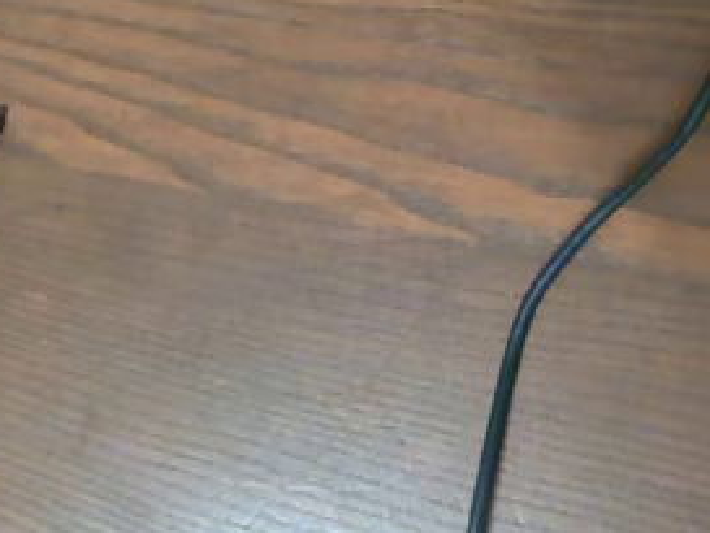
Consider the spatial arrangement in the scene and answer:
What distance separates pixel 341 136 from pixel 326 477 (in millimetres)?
115

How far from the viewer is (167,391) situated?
300 mm

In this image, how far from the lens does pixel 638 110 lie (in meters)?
0.272

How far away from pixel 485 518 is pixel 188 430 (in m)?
0.103

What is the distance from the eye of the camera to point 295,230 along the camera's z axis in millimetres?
296

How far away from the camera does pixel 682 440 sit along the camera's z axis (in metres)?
0.257

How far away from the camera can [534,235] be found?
0.275 metres

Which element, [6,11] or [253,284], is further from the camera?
[6,11]

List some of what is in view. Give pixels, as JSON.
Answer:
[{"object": "cable", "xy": [599, 217]}]

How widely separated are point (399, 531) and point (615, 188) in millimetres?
127

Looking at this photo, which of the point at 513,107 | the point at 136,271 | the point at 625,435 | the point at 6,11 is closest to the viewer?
the point at 625,435

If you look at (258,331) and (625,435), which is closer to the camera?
(625,435)

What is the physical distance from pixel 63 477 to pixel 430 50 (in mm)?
201

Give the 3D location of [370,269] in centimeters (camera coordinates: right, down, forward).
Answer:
(0.5, 0.0, 28.7)

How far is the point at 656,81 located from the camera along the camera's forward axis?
0.890 ft

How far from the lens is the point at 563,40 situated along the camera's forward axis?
0.920 ft

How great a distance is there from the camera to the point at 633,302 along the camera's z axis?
10.44 inches

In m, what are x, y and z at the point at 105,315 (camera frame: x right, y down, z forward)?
(-0.093, 0.018, 0.310)
